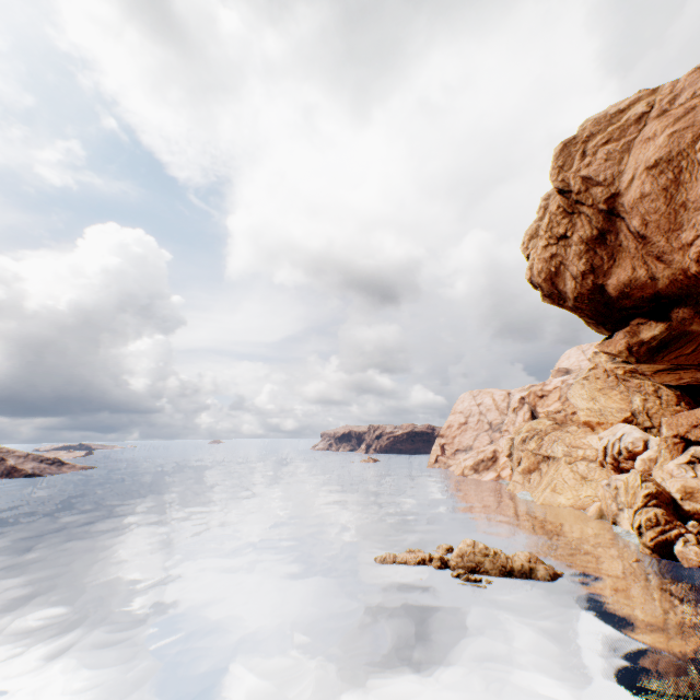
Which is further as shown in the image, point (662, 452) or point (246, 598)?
point (662, 452)

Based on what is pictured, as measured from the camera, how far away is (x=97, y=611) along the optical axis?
89.1 ft

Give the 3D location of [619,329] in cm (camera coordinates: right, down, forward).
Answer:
(1715, -129, 2227)

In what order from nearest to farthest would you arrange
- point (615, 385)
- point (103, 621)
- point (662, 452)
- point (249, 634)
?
point (249, 634) → point (103, 621) → point (662, 452) → point (615, 385)

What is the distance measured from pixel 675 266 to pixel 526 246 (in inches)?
545

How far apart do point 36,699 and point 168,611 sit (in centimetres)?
918

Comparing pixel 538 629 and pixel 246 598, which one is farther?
pixel 246 598

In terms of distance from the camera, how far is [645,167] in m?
17.3

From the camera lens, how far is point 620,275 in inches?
779

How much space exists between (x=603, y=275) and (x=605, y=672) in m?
22.9

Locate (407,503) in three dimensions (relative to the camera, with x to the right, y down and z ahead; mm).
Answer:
(10582, 28320, 64500)

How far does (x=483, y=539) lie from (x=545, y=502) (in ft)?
86.2

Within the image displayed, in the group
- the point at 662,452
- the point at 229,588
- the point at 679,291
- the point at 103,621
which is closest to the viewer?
the point at 679,291

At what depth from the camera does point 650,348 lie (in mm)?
20047

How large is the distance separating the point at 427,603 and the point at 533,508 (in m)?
41.3

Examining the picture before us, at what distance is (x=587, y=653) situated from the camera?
71.1 ft

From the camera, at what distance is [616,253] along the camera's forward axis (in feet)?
66.0

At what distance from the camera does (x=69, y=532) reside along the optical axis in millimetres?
48688

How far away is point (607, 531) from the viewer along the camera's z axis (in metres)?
46.5

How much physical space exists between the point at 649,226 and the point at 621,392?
5873 cm

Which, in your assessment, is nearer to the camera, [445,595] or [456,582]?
[445,595]

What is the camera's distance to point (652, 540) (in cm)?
3672

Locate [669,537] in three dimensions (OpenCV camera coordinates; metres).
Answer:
(32.96, 19.33, 36.06)
